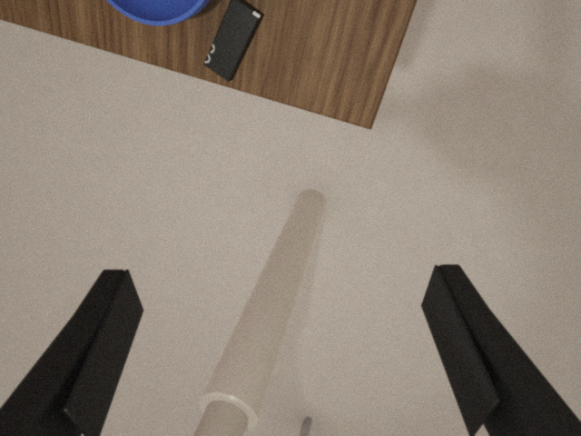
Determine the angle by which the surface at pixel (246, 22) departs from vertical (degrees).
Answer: Around 90 degrees
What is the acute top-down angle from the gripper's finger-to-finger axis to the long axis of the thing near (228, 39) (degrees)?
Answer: Around 59 degrees
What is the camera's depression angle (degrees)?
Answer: Around 56 degrees
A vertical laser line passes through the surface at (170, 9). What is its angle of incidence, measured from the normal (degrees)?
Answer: Around 57 degrees
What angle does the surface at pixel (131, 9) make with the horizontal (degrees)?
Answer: Around 82 degrees
